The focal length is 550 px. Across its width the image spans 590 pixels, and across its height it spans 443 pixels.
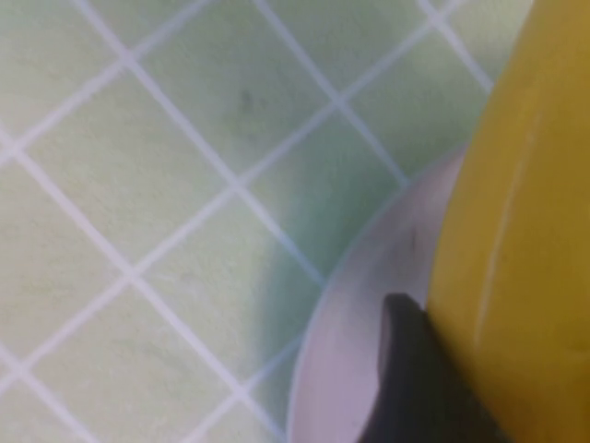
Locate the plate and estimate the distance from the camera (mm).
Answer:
(346, 351), 164 mm

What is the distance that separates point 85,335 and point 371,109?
10.8 centimetres

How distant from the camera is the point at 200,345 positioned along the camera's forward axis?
6.50 inches

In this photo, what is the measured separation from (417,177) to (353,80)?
36 mm

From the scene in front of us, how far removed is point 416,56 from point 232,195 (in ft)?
0.235

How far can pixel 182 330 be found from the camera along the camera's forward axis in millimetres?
164

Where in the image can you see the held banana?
(516, 185)

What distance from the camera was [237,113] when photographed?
164 millimetres

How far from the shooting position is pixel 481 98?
0.583 ft

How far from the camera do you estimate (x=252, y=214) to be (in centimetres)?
16.6

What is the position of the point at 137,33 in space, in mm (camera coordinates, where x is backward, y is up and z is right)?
(-159, 55, -42)

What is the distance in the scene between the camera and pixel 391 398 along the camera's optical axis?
7.6 centimetres

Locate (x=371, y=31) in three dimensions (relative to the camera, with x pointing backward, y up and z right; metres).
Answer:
(-0.171, 0.060, 0.026)

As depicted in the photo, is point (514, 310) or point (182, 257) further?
point (182, 257)

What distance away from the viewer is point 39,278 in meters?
0.157

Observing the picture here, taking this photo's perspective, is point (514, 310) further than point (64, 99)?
No

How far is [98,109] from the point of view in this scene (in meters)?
0.158
